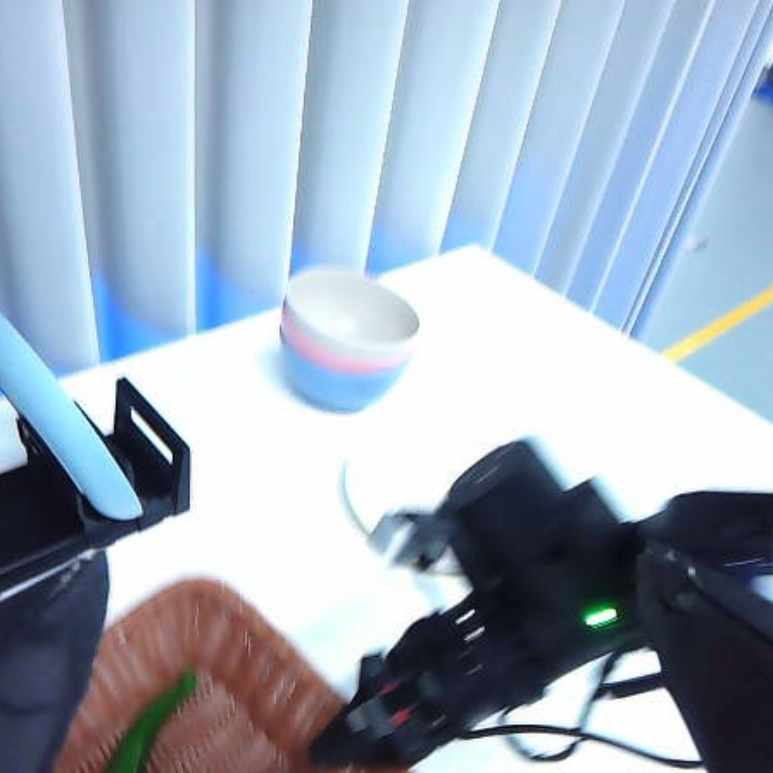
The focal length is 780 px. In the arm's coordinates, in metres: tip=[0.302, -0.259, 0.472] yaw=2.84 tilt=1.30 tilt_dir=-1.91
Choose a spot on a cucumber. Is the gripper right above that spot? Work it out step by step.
Cucumber: pixel (142, 766)
Where the gripper would land: below the picture
Gap right in the picture ≈ -0.027 m
Gap up in the picture ≈ -0.045 m, after correcting for the viewing angle (in raw pixels, the point is above the landing spot)
Picture right, in the arm's axes = (cos(yaw), sin(yaw)) = (cos(2.84), sin(2.84)) = (-0.955, 0.297)
Picture up, in the arm's axes = (-sin(yaw), cos(yaw)) = (-0.297, -0.955)
Move = gap right * picture right + gap up * picture up = -0.027 * (-0.955, 0.297) + (-0.045) * (-0.297, -0.955) = (0.039, 0.035) m
Target = tip + move = (0.302, -0.259) + (0.039, 0.035) = (0.341, -0.224) m
Length of the move = sqrt(0.039^2 + 0.035^2) = 0.052 m
Lined up (within 0.02 m)? 0.052 >= 0.02, so no
